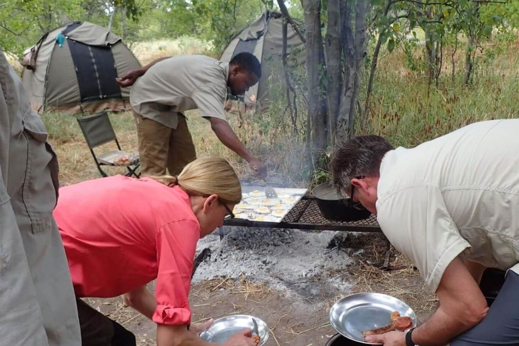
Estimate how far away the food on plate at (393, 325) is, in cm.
263.9
